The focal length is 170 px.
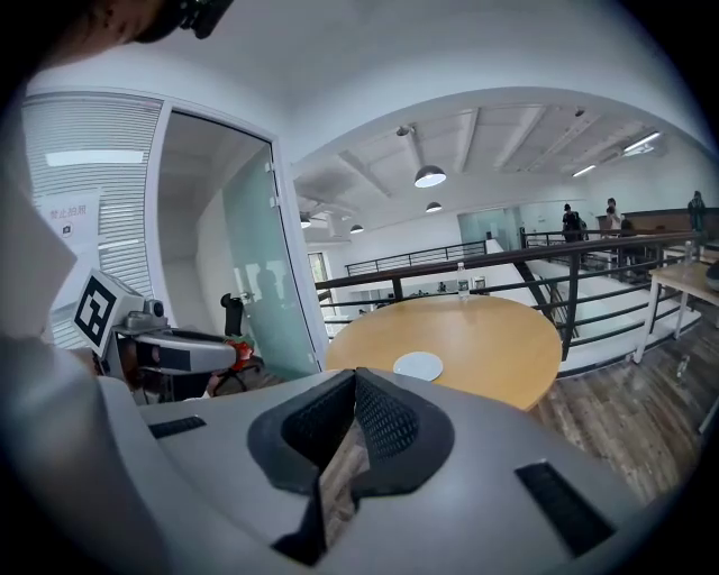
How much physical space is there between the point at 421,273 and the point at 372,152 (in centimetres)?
406.7

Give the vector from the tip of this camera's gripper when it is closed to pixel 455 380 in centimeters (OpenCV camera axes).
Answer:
(28.1, 22.5, 30.0)

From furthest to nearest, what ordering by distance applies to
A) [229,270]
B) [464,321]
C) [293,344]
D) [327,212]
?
1. [327,212]
2. [229,270]
3. [293,344]
4. [464,321]

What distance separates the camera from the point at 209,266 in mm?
2186

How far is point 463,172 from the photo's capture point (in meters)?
5.206

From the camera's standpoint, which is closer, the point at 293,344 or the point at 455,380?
the point at 455,380

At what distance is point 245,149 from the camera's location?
126.7 cm

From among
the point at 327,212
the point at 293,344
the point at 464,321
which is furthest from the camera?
the point at 327,212

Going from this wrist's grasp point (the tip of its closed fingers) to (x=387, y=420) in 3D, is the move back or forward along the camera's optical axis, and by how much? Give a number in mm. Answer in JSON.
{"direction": "back", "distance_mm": 37}

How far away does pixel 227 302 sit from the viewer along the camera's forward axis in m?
1.908

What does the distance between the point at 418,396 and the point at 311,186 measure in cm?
557.7

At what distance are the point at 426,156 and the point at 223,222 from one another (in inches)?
214.94

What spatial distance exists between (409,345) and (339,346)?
1.061ft

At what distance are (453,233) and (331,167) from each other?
16.682 feet

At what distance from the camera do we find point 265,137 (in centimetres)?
117.4

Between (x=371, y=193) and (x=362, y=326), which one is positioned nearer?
(x=362, y=326)

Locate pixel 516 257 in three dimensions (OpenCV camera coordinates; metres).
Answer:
(1.063, -0.169, 0.902)

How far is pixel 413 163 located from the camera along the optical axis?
4334 millimetres

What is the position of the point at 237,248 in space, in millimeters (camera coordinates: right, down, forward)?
(-1392, -388, 1682)

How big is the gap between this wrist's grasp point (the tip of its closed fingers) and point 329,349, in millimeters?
719

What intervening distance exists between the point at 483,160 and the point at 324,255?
23.305 ft

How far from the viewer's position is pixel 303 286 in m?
1.457

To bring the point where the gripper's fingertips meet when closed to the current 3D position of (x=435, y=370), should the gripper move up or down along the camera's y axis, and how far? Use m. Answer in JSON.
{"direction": "down", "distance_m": 0.214}

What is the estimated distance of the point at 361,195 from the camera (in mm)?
5948

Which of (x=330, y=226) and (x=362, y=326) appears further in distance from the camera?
(x=330, y=226)

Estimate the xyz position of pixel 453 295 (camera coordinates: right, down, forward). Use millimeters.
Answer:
(665, 94, 1109)

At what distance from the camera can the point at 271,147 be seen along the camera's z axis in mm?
1257
